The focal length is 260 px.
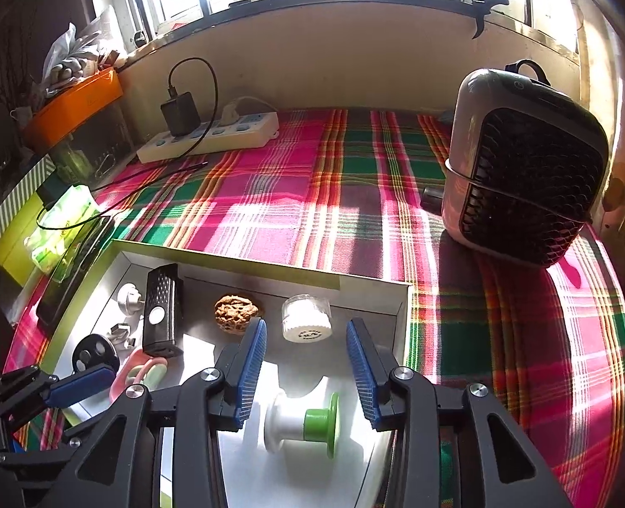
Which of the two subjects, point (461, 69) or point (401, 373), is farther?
point (461, 69)

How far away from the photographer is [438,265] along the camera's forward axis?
172mm

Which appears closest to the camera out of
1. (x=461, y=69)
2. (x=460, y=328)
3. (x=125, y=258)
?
(x=460, y=328)

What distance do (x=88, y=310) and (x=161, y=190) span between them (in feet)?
0.62

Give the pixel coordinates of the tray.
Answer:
(402, 309)

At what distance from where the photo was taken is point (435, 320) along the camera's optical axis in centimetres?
14.6

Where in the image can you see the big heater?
(523, 163)

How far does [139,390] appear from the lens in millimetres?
62

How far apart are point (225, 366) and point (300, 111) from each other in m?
0.42

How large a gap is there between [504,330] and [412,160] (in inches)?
8.09

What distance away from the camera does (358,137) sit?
0.31 meters

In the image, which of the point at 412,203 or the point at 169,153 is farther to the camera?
the point at 169,153

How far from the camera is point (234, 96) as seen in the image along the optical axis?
1.289 feet

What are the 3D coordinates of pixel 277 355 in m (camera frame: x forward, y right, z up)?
(0.142, -0.021, -0.059)

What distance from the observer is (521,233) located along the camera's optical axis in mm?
133

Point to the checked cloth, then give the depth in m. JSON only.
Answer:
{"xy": [305, 188], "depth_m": 0.245}

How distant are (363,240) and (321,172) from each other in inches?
4.14

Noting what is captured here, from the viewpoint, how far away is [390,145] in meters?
0.29

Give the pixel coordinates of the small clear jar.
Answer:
[306,319]

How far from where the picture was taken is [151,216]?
0.835ft

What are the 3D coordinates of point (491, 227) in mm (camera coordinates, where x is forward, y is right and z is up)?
(144, 122, 18)
